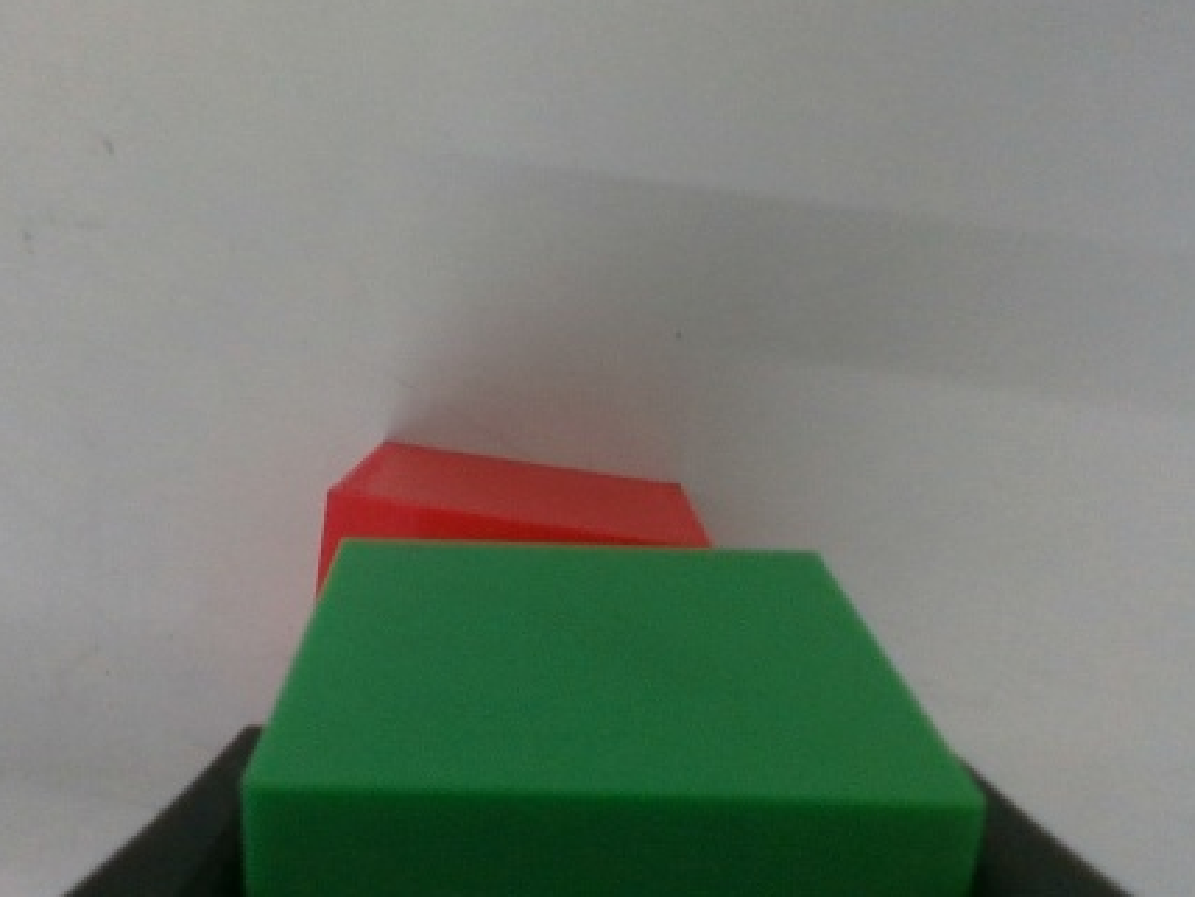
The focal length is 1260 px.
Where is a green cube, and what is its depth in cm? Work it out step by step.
Pixel: (604, 783)
Edge pixels: (249, 767), (959, 767)
Size in the image = 959 - 249 = 710 px
Physical size: about 5.6 cm
Depth = focal length * physical size / size in the image = 1260 * 5.6 / 710 = 9.9 cm
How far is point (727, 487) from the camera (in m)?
0.206
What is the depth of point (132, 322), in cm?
20.4
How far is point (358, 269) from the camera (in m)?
0.201
